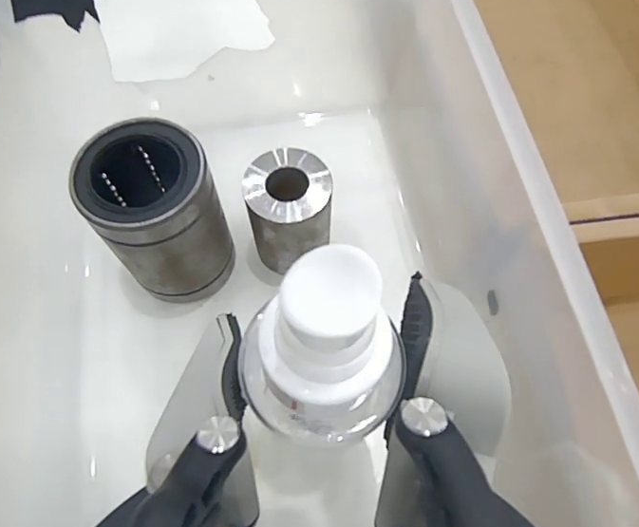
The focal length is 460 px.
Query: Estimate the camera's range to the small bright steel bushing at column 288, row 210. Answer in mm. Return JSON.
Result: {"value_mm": 191}
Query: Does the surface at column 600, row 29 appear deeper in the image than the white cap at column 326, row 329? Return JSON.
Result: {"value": true}
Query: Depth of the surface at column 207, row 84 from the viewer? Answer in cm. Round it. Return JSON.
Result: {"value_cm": 25}
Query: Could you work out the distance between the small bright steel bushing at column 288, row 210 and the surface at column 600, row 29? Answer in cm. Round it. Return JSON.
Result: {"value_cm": 28}
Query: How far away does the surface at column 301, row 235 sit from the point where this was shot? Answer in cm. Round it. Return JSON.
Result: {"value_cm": 20}
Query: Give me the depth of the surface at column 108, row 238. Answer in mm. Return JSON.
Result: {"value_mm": 173}
